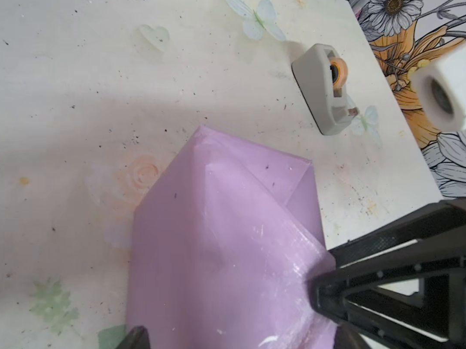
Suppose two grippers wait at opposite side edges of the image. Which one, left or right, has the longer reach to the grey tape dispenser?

Left

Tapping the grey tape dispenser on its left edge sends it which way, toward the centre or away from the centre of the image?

Away from the centre

